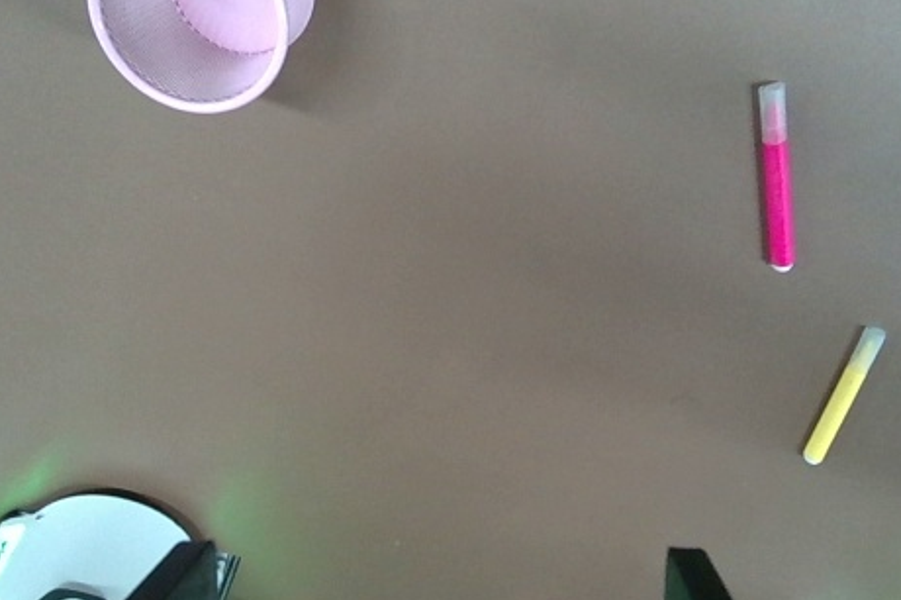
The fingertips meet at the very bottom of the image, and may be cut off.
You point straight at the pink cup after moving 158 millimeters to the left and 208 millimeters up.
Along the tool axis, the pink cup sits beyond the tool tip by 285 millimeters.
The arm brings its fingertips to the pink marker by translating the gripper 194 millimeters to the right, 116 millimeters up and 340 millimeters forward.
